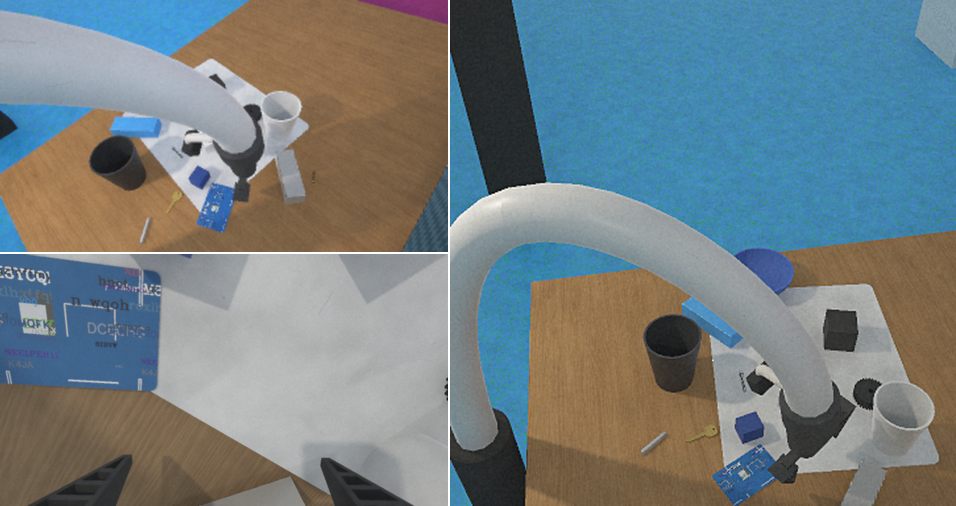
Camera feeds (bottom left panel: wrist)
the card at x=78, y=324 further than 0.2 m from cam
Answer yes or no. No.
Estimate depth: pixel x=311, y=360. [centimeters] 13.7 cm.
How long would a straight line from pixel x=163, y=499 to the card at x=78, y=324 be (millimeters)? 111 mm.
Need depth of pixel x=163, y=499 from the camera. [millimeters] 164 mm.
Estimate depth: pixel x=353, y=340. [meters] 0.136 m.
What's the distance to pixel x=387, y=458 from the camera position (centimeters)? 15.9 cm.
